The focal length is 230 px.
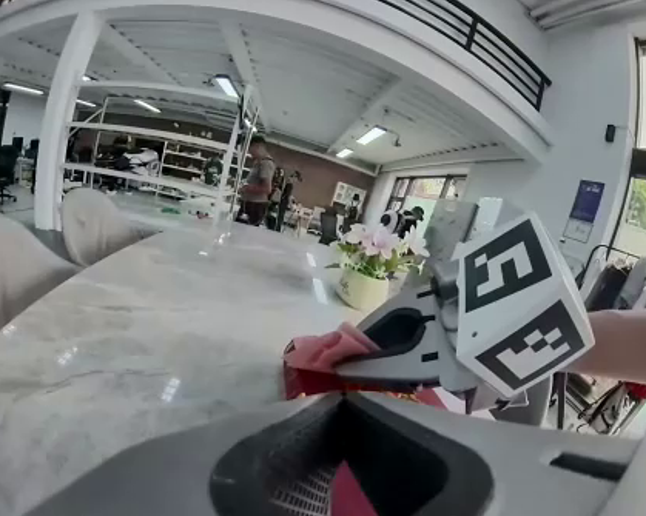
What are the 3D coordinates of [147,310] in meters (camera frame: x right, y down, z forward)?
(-0.250, 0.069, 0.284)

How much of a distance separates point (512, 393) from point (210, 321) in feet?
1.147

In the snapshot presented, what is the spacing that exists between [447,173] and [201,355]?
471.1 cm

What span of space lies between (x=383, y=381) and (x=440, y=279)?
0.088 meters

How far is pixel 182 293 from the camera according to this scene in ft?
1.171

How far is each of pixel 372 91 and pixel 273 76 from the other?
1545mm

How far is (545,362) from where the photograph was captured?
8.7cm

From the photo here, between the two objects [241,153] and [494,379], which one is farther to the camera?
[241,153]

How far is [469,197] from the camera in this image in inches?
130.50

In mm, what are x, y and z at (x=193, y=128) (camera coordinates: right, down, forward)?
(-3041, -3074, 4827)

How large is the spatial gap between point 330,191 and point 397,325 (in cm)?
511.4

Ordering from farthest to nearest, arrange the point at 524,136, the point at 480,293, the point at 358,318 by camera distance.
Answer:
the point at 524,136 > the point at 358,318 > the point at 480,293

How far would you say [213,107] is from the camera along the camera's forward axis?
2197mm

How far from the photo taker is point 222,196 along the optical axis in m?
1.985

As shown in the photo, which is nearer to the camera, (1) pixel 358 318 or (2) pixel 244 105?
(1) pixel 358 318

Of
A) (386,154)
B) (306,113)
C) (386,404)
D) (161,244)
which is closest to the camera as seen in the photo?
(386,404)

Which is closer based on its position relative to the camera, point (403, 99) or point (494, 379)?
point (494, 379)

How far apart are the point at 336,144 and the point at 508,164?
3371 mm

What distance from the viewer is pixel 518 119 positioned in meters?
1.988

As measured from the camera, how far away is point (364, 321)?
220mm

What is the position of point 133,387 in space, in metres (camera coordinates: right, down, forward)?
(-0.185, 0.120, 0.171)

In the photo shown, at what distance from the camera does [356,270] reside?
20.30 inches

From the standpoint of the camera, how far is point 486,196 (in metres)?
2.997
